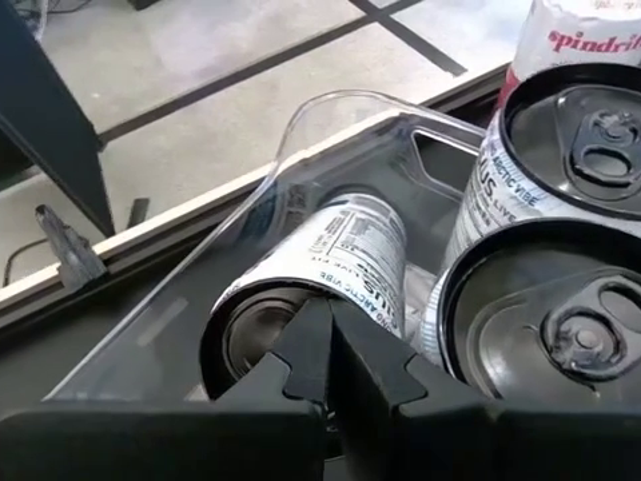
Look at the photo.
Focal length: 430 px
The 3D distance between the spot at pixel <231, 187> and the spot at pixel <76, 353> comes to 14.7 cm.
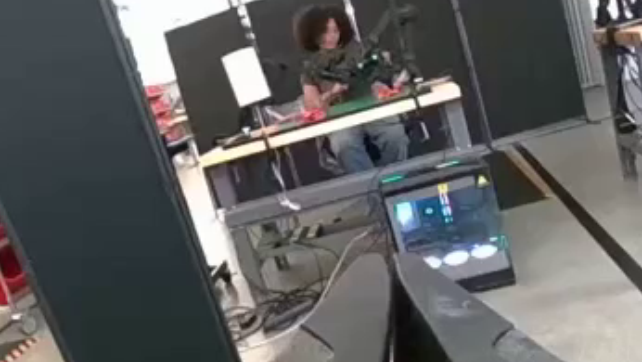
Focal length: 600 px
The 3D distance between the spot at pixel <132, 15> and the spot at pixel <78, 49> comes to 302.1 cm.
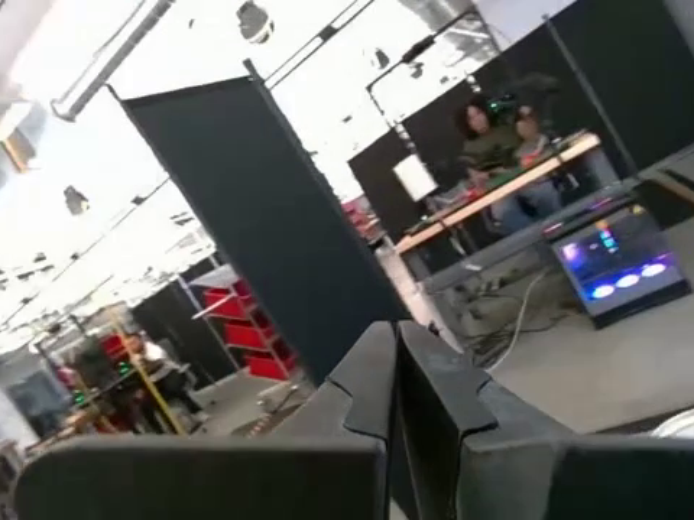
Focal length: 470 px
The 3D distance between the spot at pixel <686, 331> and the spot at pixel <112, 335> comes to 435.1 cm.
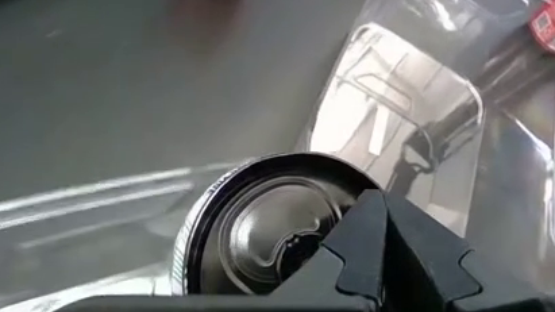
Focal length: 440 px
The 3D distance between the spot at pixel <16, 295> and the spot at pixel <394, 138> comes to 22.4 cm.
